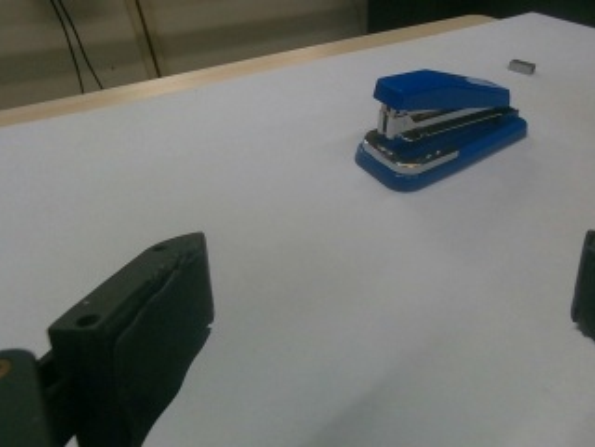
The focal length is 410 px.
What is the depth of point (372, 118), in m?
0.33
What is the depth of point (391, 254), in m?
0.21
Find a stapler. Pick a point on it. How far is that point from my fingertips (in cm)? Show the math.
Where the fingertips would meet: at (384, 250), depth ≈ 11.4 cm
Stapler: at (449, 120), depth ≈ 27.2 cm
Ahead = object depth − fingertip depth = 27.2 − 11.4 = 15.8 cm
Right of the fingertips ≈ 5.7 cm
Down from the fingertips ≈ -7.7 cm
Straight-line distance = √(ahead² + right² + down²) = √(15.8² + 5.7² + (-7.7)²) = 18.5 cm
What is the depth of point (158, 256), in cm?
7.8
